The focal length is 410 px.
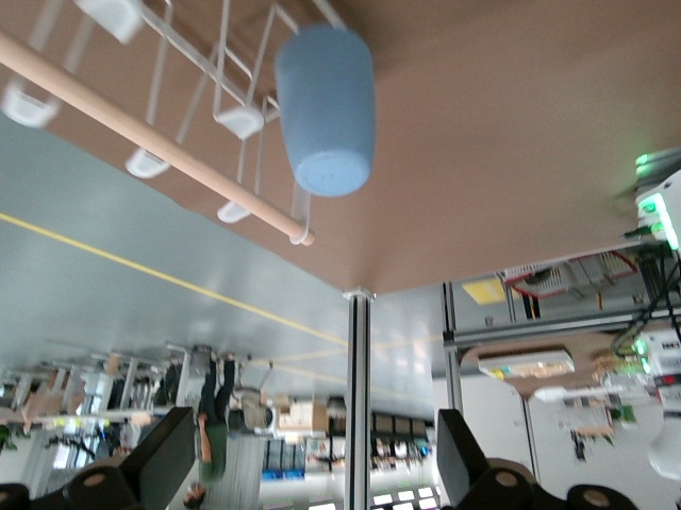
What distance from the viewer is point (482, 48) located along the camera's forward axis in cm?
36.4

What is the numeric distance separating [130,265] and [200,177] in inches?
101.48

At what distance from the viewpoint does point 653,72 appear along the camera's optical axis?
383 mm

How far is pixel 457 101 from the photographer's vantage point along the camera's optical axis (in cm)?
42.1

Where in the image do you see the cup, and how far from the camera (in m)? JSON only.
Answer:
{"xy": [327, 105], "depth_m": 0.280}

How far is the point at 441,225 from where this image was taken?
2.156ft

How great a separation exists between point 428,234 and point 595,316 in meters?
0.833

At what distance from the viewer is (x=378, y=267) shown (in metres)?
0.814

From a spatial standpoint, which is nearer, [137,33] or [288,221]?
[288,221]

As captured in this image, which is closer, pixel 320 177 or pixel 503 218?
pixel 320 177

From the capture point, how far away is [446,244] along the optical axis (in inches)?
28.36

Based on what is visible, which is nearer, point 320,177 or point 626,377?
point 320,177

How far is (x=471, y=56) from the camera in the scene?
1.221ft

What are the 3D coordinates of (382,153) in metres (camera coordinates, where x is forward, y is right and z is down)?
(0.499, 0.047, -0.129)

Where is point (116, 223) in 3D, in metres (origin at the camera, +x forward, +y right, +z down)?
(2.114, -1.173, -0.186)

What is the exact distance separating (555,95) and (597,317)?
3.356ft

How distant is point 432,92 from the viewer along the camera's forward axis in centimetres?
41.2

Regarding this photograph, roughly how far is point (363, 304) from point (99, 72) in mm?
671
